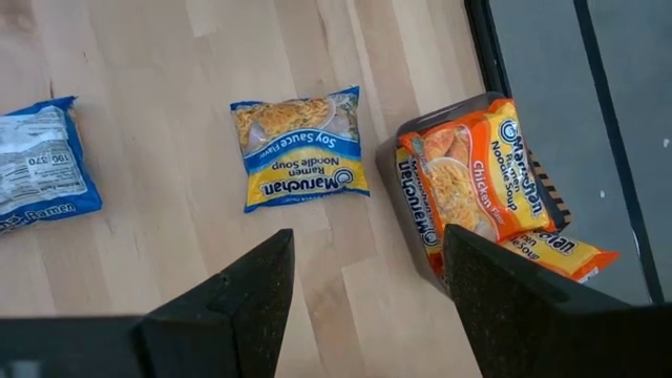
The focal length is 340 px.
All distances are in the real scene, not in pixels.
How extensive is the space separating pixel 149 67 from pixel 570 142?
162.3 centimetres

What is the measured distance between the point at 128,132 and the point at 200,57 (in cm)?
10.8

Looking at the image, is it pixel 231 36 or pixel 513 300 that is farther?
pixel 231 36

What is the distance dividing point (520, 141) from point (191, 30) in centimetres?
35.4

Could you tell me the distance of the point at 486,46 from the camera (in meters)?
0.42

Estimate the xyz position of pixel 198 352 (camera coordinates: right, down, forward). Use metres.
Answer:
(-0.019, 0.022, 0.046)

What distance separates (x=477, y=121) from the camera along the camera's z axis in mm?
320

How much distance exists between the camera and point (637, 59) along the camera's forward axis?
1.53m

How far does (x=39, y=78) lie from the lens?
329 mm

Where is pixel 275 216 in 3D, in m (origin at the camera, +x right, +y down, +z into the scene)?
(-0.066, 0.031, 0.373)

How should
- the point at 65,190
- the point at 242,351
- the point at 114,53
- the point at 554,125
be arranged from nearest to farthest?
1. the point at 242,351
2. the point at 65,190
3. the point at 114,53
4. the point at 554,125

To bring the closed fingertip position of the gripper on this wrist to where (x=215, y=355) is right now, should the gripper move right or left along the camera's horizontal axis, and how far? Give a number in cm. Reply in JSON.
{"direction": "left", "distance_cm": 2.9}

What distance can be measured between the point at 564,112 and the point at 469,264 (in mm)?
1681

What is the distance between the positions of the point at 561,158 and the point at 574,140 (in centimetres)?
10.6

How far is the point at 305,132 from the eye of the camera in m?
0.34

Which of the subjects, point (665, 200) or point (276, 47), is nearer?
point (276, 47)

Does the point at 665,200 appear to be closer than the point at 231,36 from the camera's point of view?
No

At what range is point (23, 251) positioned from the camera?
1.056 ft

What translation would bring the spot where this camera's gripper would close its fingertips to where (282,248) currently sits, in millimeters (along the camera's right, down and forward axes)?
(-24, -3, -21)

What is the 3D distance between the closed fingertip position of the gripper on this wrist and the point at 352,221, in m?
0.28

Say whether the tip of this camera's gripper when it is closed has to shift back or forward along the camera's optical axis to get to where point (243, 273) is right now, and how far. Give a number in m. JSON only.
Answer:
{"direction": "back", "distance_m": 0.036}

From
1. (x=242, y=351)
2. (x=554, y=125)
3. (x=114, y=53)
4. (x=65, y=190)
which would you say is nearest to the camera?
(x=242, y=351)

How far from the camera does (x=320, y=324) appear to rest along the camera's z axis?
0.38 metres

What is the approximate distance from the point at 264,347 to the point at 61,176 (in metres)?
0.31

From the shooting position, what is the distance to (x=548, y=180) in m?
1.41

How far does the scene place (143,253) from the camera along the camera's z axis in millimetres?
344

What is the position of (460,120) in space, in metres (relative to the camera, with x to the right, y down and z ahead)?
(0.120, -0.066, 0.325)
